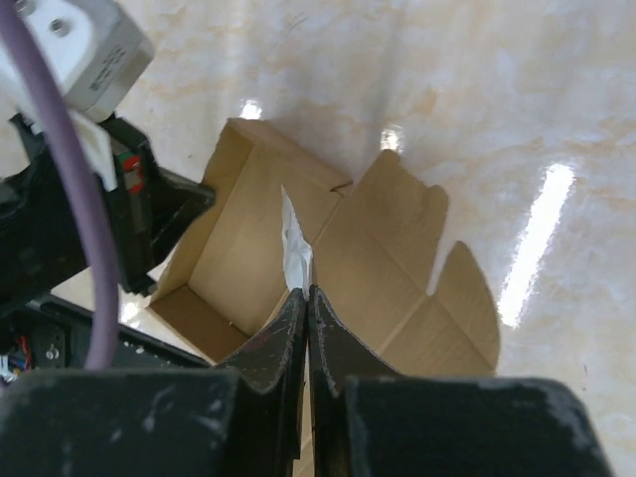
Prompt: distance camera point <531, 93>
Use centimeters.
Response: 25.0 cm.

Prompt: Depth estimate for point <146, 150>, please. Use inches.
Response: 7.5 in.

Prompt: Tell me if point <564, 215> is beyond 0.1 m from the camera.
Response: Yep.

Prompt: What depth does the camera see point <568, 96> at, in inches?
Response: 9.6 in.

